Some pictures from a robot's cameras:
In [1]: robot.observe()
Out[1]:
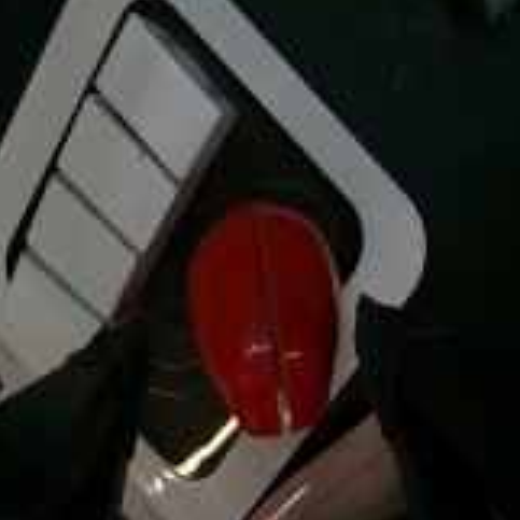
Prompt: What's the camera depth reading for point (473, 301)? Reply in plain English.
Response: Point (473, 301) has a depth from the camera of 219 mm.

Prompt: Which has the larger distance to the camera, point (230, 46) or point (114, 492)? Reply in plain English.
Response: Of point (230, 46) and point (114, 492), the one sitting further away is point (230, 46).

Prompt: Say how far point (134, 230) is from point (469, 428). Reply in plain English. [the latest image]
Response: The distance from point (134, 230) to point (469, 428) is 147 mm.

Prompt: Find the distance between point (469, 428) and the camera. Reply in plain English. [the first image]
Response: In camera coordinates, point (469, 428) has a depth of 92 mm.

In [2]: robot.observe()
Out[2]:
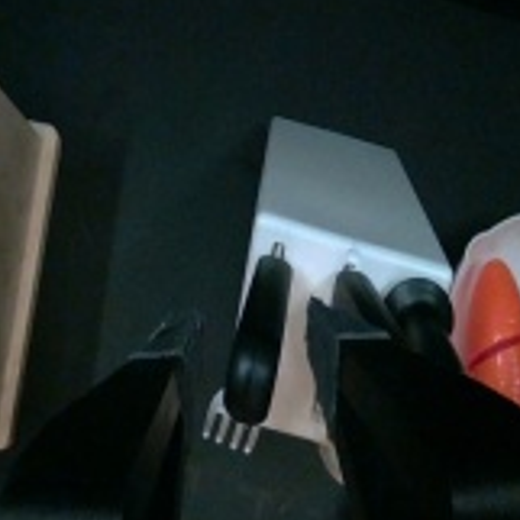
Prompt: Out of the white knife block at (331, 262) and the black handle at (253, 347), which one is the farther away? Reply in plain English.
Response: Comparing the black handle at (253, 347) and the white knife block at (331, 262), the more distant object is the white knife block.

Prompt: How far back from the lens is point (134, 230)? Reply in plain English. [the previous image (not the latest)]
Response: The distance between the camera and point (134, 230) comes out to 205 mm.

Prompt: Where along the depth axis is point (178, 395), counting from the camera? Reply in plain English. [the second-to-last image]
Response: From the lens, point (178, 395) is about 242 mm away.

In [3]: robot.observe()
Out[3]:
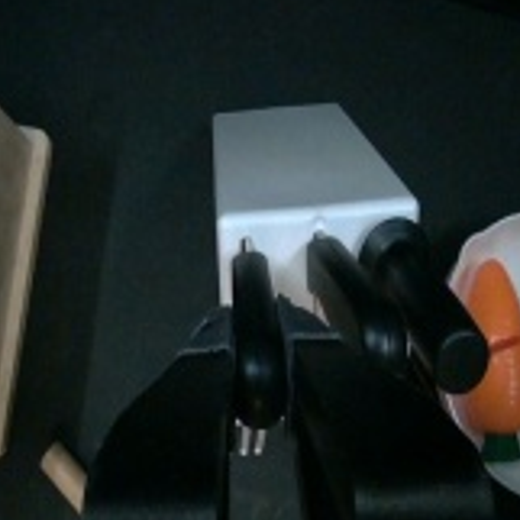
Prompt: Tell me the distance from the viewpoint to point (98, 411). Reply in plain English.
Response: Point (98, 411) sits 284 mm from the camera.

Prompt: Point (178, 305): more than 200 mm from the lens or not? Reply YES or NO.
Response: YES

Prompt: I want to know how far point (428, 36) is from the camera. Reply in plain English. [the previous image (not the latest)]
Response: Looking through the camera, point (428, 36) is about 318 mm away.

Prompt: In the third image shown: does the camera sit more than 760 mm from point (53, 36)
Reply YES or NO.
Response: NO

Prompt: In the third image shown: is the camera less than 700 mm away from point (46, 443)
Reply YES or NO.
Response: YES

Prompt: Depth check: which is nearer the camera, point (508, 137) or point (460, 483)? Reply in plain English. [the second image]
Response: Of point (508, 137) and point (460, 483), nearest the camera position is point (460, 483).

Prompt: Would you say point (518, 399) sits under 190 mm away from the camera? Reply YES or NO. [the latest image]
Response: NO

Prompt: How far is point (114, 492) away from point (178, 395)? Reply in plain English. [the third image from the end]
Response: Measured in 3D, the distance from point (114, 492) to point (178, 395) is 130 mm.

